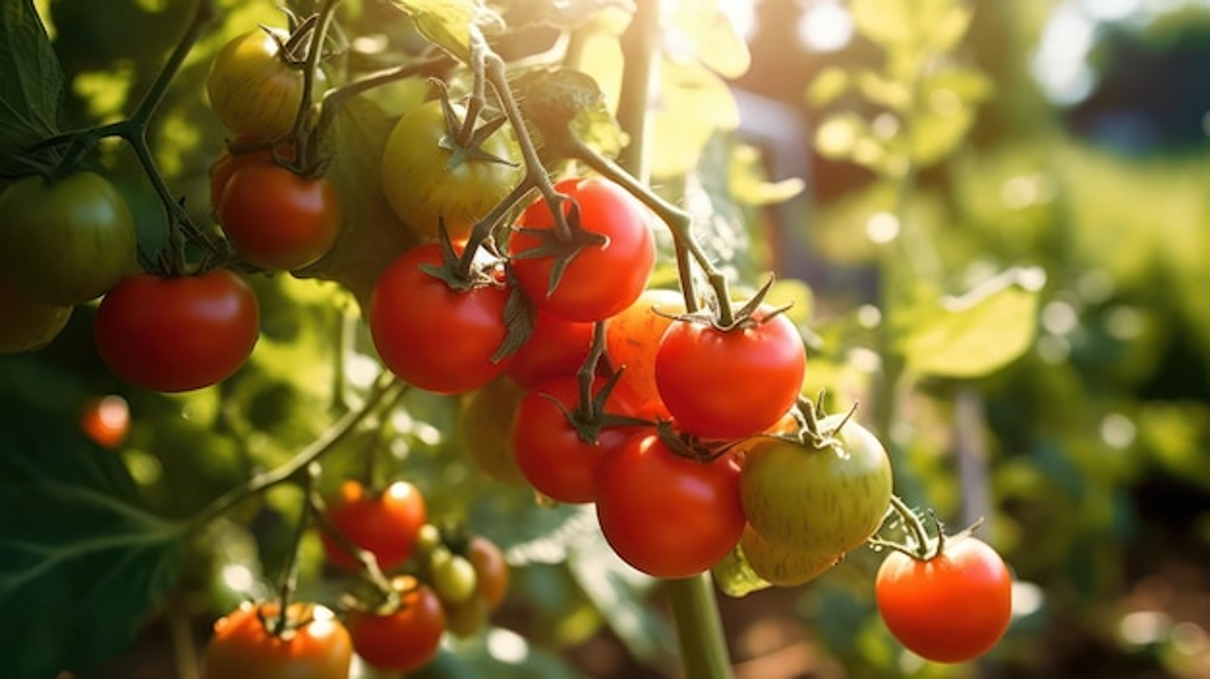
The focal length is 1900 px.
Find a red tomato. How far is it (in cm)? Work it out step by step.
Location: (176, 329)
Edge pixels: (97, 339), (259, 320)
Size in the image = sqrt((259 - 97)^2 + (339 - 320)^2) = 163 px
Actual size: about 4.5 cm
Distance from the camera = focal length * actual size / size in the image = 1900 * 4.5 / 163 = 52.5 cm
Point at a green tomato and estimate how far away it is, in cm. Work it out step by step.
Location: (818, 490)
Edge pixels: (743, 501), (890, 476)
Size in the image = sqrt((890 - 743)^2 + (501 - 476)^2) = 149 px
Actual size: about 3.9 cm
Distance from the camera = focal length * actual size / size in the image = 1900 * 3.9 / 149 = 49.7 cm
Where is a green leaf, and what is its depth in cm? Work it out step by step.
Location: (977, 327)
Edge pixels: (907, 366), (1044, 281)
Size in the image = sqrt((1044 - 907)^2 + (366 - 281)^2) = 161 px
Actual size: about 6.8 cm
Distance from the camera = focal length * actual size / size in the image = 1900 * 6.8 / 161 = 80.2 cm
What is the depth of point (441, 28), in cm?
51.5
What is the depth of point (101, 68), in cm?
69.3
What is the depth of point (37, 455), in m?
0.636
